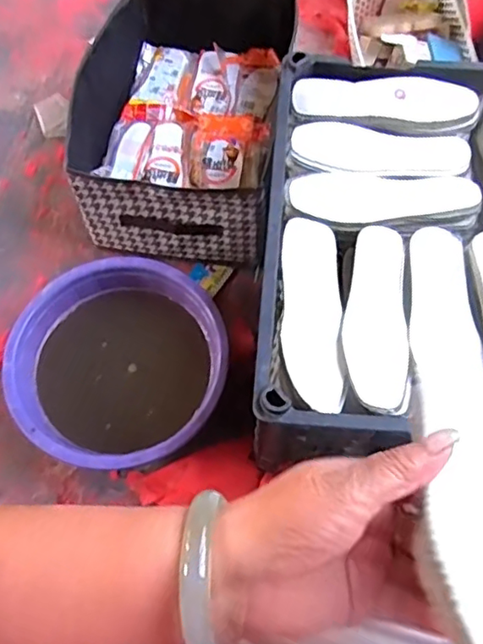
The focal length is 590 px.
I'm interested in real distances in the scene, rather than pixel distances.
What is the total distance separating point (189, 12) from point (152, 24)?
68 millimetres

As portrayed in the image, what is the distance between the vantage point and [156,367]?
824 mm

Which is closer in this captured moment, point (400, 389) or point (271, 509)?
point (271, 509)

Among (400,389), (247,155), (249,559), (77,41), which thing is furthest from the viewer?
(77,41)

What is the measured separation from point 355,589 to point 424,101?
642 millimetres

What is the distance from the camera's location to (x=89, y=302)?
85.7 cm

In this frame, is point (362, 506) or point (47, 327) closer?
point (362, 506)

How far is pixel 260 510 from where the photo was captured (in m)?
0.269

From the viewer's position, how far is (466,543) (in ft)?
0.804

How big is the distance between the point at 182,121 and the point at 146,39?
202 mm

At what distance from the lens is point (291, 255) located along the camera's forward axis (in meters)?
0.664

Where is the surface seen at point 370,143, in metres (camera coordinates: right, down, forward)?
(0.163, -0.227, 0.748)

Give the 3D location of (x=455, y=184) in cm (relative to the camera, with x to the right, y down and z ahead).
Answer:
(25.9, -16.6, 71.1)

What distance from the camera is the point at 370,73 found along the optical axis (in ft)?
2.516

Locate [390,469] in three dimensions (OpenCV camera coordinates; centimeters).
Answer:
(6.8, 6.7, 26.7)

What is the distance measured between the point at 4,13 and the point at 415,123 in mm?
940

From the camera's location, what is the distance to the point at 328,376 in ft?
1.992

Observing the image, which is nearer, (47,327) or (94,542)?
(94,542)

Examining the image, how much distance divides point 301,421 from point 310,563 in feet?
1.003

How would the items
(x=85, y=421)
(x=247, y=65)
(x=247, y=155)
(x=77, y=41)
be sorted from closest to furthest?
(x=85, y=421)
(x=247, y=155)
(x=247, y=65)
(x=77, y=41)

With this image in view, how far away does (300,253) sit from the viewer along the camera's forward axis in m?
0.668

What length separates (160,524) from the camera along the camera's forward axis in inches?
10.72

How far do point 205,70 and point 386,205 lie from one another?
0.534m
